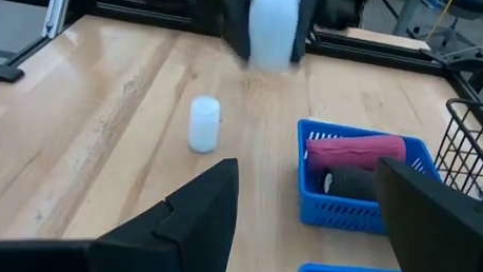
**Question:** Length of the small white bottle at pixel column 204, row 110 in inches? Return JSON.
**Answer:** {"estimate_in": 2.7}

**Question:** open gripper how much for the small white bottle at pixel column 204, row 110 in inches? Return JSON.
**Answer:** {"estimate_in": 1.3}

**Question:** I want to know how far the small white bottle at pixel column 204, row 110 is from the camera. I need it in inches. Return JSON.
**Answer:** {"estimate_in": 15.2}

